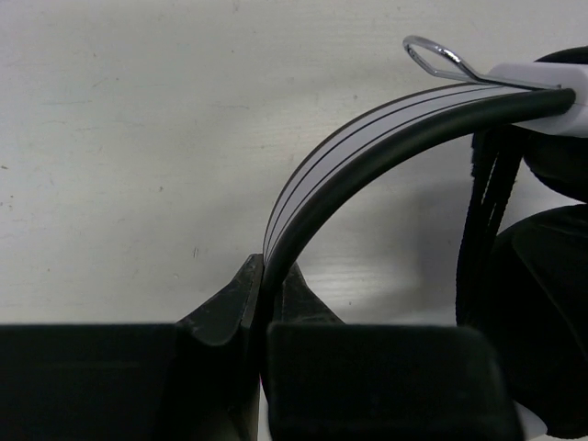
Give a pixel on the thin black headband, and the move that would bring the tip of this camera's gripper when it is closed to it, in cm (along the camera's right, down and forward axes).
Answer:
(367, 138), offset (2.9, -4.2, -4.5)

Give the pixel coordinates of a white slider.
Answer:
(542, 87)

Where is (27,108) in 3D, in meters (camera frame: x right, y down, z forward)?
(-0.161, -0.071, 0.220)

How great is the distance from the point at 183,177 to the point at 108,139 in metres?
0.05

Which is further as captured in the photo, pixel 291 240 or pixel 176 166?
pixel 176 166

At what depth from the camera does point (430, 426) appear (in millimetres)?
29

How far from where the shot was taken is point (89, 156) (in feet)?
0.74

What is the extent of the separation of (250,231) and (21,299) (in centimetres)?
15.6

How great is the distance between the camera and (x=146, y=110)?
0.22m

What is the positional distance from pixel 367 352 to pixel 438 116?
0.08 meters

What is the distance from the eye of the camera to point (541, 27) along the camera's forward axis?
224mm

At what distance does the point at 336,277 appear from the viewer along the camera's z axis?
23.7 cm

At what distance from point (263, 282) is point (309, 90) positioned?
15.4 cm

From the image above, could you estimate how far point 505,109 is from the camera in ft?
0.30

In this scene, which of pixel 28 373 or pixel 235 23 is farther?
pixel 235 23

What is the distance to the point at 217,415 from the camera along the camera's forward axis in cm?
6.2

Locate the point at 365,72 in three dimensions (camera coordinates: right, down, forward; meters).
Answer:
(0.049, -0.095, 0.224)

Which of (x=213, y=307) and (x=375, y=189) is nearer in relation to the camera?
(x=213, y=307)

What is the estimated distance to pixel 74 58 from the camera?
8.58 inches
